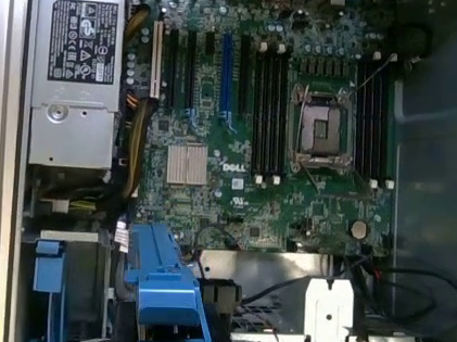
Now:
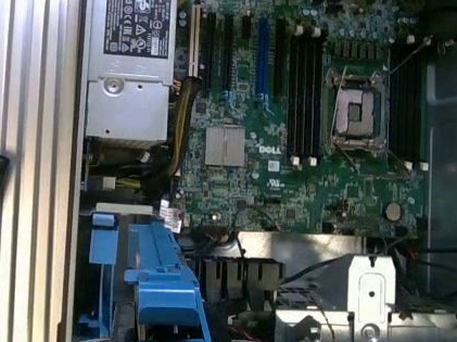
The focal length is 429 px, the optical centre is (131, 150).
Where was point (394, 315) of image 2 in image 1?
[351, 338]
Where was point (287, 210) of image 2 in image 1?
[251, 228]
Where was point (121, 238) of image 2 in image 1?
[69, 263]
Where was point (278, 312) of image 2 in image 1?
[233, 335]
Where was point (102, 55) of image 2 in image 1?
[46, 82]
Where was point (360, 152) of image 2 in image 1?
[326, 170]
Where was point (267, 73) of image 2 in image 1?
[231, 89]
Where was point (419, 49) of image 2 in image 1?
[384, 65]
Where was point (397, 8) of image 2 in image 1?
[365, 23]
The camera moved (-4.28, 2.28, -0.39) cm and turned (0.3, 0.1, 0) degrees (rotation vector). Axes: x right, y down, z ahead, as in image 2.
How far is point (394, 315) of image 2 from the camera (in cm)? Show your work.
In image 1: (351, 338)
Lens distortion: small
With the camera's turn undone = (351, 338) rotated by (-0.3, -0.1, 0) degrees = (351, 341)
Parallax in x = 351 - 394 = -43 px
Pixels from centre = 351 - 131 = 220 px
Depth = (focal length · move right - pixels from centre · move ahead) / parallax = (429 · (-4.28) - 220 · (-0.39)) / (-43) = (-1836.12 - (-85.8)) / (-43) = -1750.32 / (-43) = 40.7 cm
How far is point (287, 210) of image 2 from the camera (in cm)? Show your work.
In image 1: (251, 228)
Lens distortion: small
With the camera's turn undone = (251, 228) rotated by (-0.3, -0.1, 0) degrees = (250, 230)
Parallax in x = 250 - 287 = -37 px
Pixels from centre = 250 - 131 = 119 px
Depth = (focal length · move right - pixels from centre · move ahead) / parallax = (429 · (-4.28) - 119 · (-0.39)) / (-37) = (-1836.12 - (-46.41)) / (-37) = -1789.71 / (-37) = 48.4 cm
